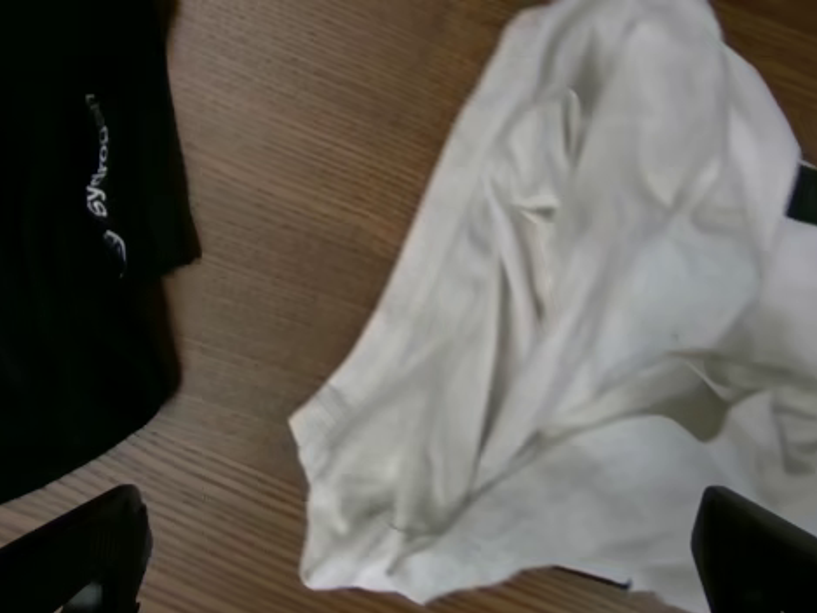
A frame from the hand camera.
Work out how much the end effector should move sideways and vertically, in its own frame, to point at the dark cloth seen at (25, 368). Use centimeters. 17.7 cm to the left, then 5.8 cm down
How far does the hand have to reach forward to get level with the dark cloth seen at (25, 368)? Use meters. 0.141 m
